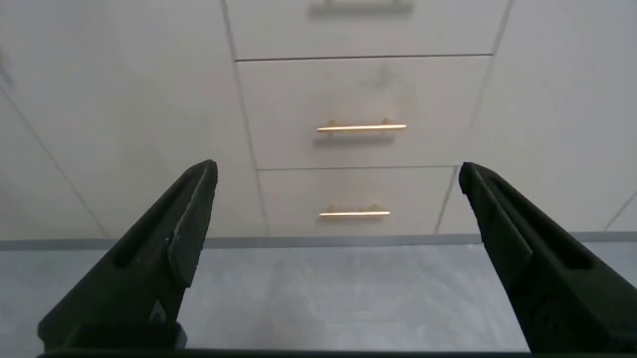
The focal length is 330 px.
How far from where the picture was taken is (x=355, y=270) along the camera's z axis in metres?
0.84

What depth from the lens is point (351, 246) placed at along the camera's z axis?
89.1 cm

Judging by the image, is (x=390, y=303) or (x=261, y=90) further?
(x=390, y=303)

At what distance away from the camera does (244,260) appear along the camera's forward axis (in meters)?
0.87

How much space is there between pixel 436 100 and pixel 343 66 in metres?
0.18

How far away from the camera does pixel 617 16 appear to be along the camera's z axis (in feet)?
1.62

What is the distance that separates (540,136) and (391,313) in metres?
0.50

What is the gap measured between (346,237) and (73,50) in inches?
27.72

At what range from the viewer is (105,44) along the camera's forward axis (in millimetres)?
506

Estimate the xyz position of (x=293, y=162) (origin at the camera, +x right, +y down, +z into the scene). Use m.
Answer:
(-0.050, -0.030, 0.666)

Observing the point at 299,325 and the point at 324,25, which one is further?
the point at 299,325

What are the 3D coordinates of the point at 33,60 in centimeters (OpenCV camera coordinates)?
(-46.0, -18.9, 52.3)

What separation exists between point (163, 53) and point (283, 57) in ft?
0.62

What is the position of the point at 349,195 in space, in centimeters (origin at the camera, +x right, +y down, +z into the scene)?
(7.2, 4.1, 73.0)

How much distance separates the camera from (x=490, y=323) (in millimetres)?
747

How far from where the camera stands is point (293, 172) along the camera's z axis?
26.96 inches

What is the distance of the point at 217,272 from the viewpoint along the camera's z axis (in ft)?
2.79

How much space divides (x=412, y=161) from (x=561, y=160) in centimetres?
31.6

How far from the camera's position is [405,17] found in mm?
486

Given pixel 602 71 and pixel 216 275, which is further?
pixel 216 275

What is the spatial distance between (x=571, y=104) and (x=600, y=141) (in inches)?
5.26
